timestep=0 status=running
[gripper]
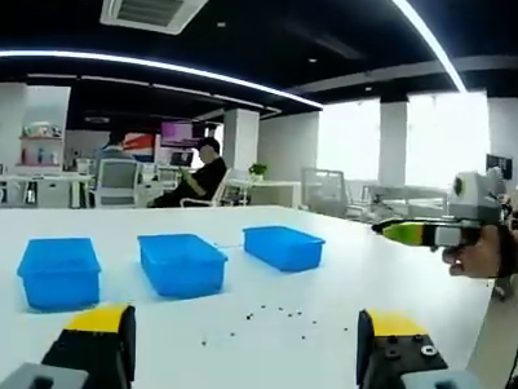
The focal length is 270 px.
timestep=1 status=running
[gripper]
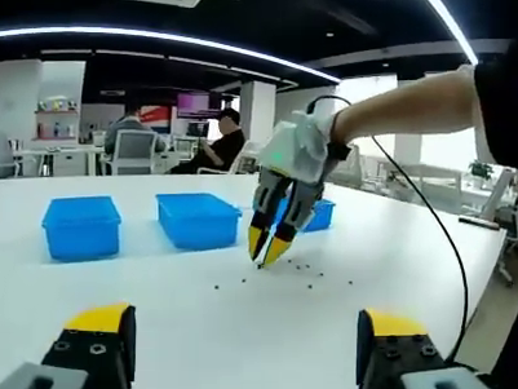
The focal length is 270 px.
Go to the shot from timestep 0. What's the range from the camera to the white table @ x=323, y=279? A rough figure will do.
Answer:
0.5 m
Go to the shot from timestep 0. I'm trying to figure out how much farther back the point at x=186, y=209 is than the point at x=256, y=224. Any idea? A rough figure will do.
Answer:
0.2 m
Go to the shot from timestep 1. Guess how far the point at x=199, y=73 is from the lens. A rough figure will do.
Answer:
5.0 m
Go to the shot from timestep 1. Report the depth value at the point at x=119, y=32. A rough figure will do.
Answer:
3.0 m
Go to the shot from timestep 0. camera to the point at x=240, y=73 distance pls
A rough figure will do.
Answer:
4.2 m
